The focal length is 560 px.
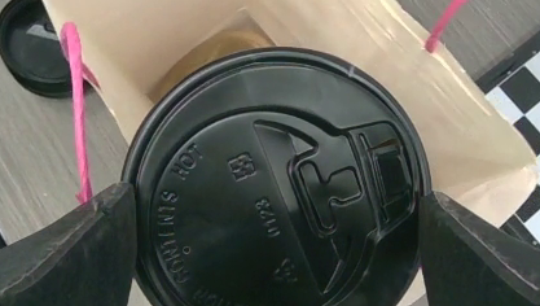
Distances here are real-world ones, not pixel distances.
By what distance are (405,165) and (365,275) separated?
1.23 inches

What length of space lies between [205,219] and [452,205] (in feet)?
0.205

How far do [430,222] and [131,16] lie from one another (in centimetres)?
22.1

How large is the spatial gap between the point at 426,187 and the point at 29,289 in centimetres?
10.1

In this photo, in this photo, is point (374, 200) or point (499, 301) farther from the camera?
point (374, 200)

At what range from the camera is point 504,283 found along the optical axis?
0.293ft

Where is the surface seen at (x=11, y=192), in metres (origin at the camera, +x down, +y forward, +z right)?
(0.034, 0.497, -0.225)

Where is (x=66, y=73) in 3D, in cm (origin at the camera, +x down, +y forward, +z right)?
(-6.9, 48.6, -17.5)

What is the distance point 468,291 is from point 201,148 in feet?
0.243

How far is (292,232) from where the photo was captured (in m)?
0.149

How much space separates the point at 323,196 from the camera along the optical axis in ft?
0.488

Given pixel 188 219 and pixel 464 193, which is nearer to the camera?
pixel 188 219

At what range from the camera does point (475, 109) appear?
0.255 metres

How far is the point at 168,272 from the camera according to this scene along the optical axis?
148 mm

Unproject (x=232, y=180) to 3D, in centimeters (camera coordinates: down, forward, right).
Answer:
(0.7, 14.8, -1.0)

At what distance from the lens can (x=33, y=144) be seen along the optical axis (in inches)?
20.00

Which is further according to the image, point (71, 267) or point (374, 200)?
point (374, 200)

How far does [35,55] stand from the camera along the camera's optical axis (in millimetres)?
487

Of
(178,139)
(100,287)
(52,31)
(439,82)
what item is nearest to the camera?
(100,287)

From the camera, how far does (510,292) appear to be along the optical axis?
0.086m

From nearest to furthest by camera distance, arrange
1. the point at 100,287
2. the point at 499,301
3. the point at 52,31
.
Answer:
1. the point at 499,301
2. the point at 100,287
3. the point at 52,31

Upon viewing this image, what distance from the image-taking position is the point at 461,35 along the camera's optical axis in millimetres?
545

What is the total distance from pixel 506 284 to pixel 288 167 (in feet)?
0.232
